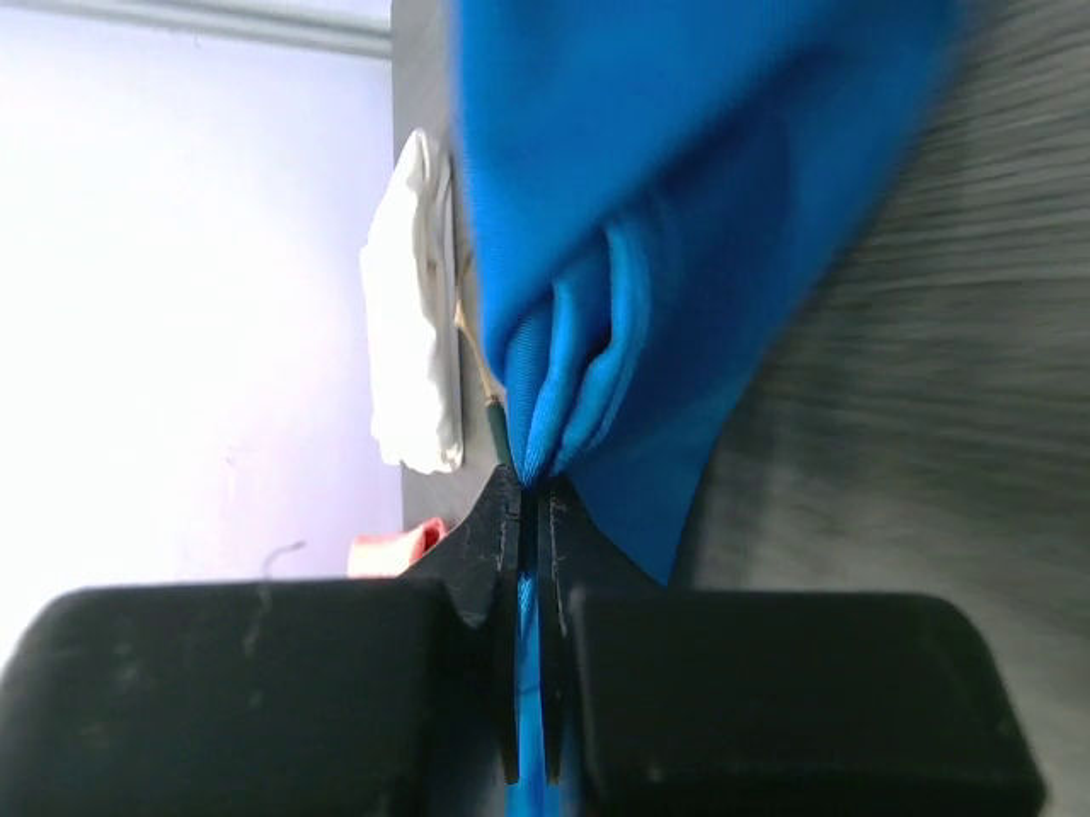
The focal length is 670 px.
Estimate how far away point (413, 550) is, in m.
0.48
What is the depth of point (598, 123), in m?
0.12
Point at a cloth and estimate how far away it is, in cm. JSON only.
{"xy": [406, 259], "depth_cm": 42.6}
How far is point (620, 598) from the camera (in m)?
0.04
